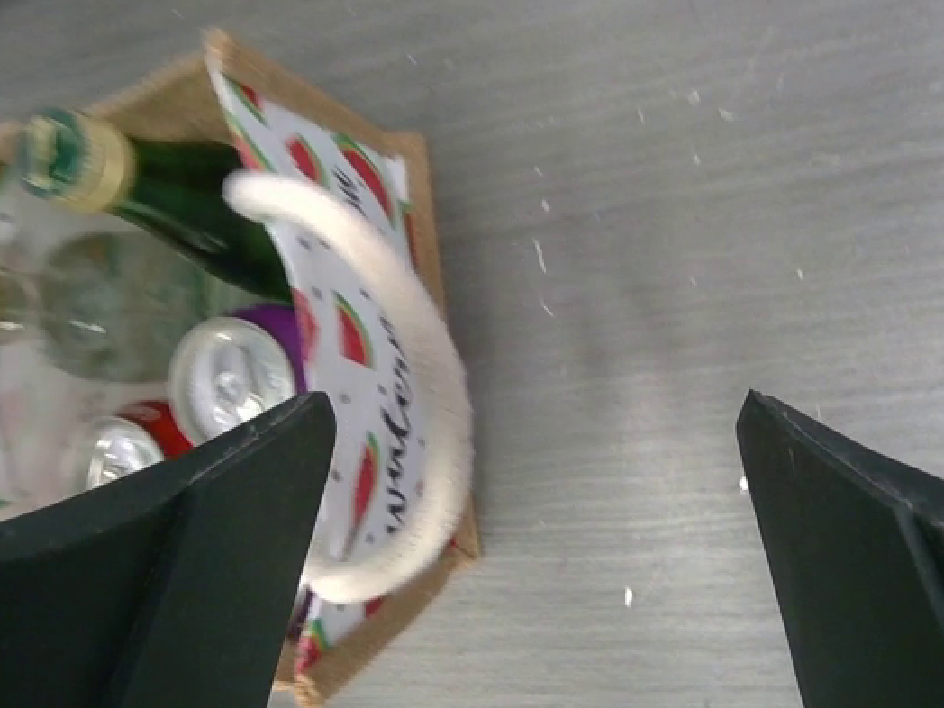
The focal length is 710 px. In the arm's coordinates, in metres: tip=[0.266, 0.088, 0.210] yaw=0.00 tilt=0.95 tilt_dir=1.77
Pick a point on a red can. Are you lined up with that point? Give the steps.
Red can: at (110, 447)
Going straight down, the gripper lands at: (652, 381)
Offset right in the picture ≈ -0.226 m
Offset up in the picture ≈ -0.028 m
Picture right, in the arm's axes = (cos(yaw), sin(yaw)) = (cos(0.00), sin(0.00)) = (1.000, 0.000)
Picture up, in the arm's axes = (-sin(yaw), cos(yaw)) = (0.000, 1.000)
Move = offset right × picture right + offset up × picture up = -0.226 × (1.000, 0.000) + (-0.028) × (0.000, 1.000) = (-0.226, -0.028) m
New position = tip + move = (0.266, 0.088) + (-0.226, -0.028) = (0.040, 0.060) m
Distance to move = √((-0.226)² + (-0.028)²) = 0.228 m
Lined up (within 0.02 m)? 0.228 ≥ 0.02, so no
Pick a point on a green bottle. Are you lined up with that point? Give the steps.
Green bottle: at (159, 182)
Going straight down, the gripper lands at: (652, 381)
Offset right in the picture ≈ -0.134 m
Offset up in the picture ≈ 0.067 m
Picture right, in the arm's axes = (cos(yaw), sin(yaw)) = (cos(0.00), sin(0.00)) = (1.000, 0.000)
Picture up, in the arm's axes = (-sin(yaw), cos(yaw)) = (0.000, 1.000)
Move = offset right × picture right + offset up × picture up = -0.134 × (1.000, 0.000) + 0.067 × (0.000, 1.000) = (-0.134, 0.067) m
New position = tip + move = (0.266, 0.088) + (-0.134, 0.067) = (0.132, 0.155) m
Distance to move = √((-0.134)² + 0.067²) = 0.150 m
Lined up (within 0.02 m)? 0.150 ≥ 0.02, so no
